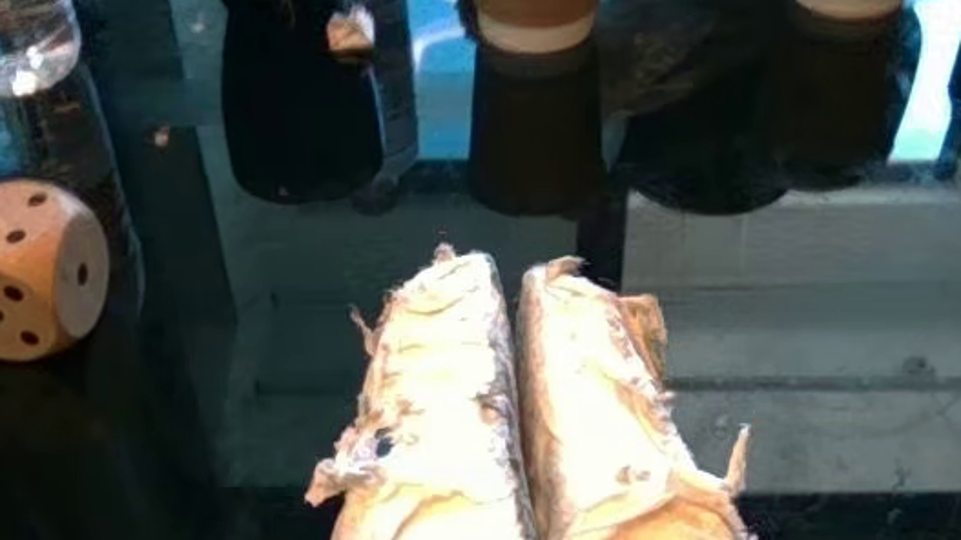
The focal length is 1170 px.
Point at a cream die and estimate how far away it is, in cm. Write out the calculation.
Position in the image: (19, 270)
Edges: (18, 179), (18, 362)
Apparent size = 362 - 179 = 183 px
Physical size ≈ 6.9 cm
Distance from the camera = focal length × physical size / apparent size = 1170 × 6.9 / 183 = 44.1 cm
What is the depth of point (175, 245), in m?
0.50
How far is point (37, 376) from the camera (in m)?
0.44
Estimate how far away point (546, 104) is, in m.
0.56
